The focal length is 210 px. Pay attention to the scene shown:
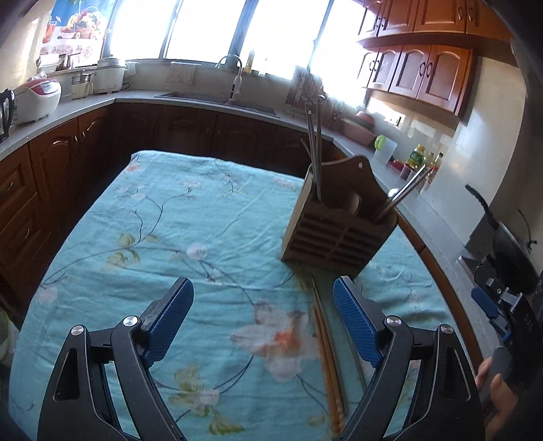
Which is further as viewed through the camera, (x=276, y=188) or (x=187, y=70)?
(x=187, y=70)

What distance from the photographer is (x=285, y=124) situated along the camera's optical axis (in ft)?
3.626

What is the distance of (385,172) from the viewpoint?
881 mm

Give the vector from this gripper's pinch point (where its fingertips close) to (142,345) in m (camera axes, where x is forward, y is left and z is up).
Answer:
(-0.070, 0.046, -0.013)

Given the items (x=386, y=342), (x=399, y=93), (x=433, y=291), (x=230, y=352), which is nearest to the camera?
(x=386, y=342)

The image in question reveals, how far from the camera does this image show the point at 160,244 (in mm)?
279

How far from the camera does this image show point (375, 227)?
26.9 cm

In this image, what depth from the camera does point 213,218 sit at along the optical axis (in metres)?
0.361

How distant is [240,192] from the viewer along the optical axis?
1.494 feet

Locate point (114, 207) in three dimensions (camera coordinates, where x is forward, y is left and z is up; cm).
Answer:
(30.3, 25.9, 2.7)

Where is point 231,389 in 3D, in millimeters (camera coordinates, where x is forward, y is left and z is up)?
(160, 30, -168)

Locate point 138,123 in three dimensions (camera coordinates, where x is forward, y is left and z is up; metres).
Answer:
(0.995, 0.731, 0.592)

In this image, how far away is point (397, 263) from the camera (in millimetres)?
403

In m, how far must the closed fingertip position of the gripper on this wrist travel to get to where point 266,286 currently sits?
0.160

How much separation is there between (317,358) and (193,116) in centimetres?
121.2

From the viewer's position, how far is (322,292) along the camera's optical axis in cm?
29.4

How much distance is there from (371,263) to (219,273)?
11.77 inches

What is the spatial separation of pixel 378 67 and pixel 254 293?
5.586 ft

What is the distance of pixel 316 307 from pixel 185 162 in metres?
0.439

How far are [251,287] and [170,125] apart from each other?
3.715 ft

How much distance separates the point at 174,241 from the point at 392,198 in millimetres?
340

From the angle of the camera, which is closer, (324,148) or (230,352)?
(230,352)

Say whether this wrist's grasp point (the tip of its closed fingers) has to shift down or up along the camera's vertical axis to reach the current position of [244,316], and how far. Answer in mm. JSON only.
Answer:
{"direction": "down", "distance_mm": 79}

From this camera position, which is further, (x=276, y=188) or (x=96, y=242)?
(x=276, y=188)

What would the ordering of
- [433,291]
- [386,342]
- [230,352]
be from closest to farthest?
[386,342] < [230,352] < [433,291]

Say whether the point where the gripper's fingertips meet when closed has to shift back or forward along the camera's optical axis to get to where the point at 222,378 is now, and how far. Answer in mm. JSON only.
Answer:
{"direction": "forward", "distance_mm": 37}

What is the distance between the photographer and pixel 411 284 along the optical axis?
356 mm
